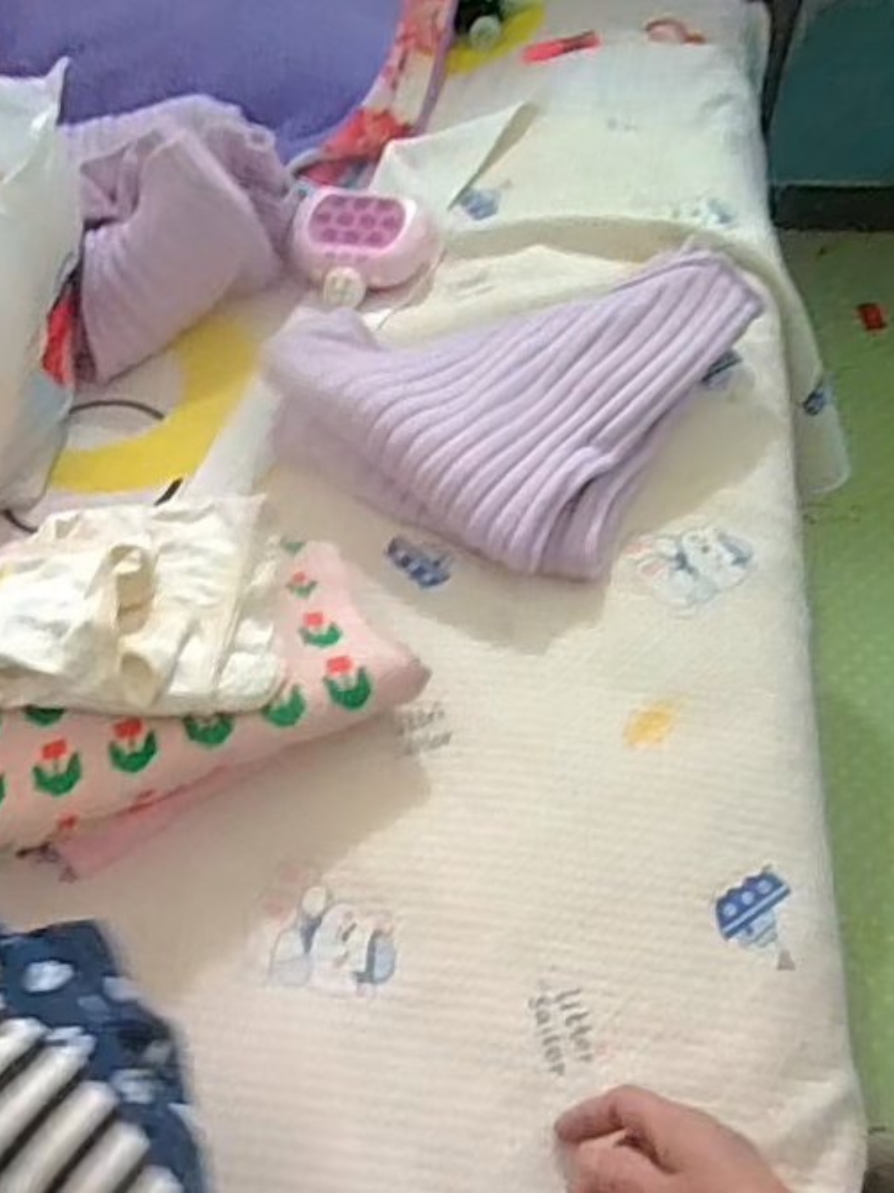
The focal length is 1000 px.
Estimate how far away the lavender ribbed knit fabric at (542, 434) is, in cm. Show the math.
Endpoints: (268, 382), (764, 304)
Real span ≈ 37.1 cm
Span in pixels = √((764 - 268)² + (382 - 304)²) = 502 px
Depth = focal length · real span / span in pixels = 1000 · 37.1 / 502 = 73.9 cm
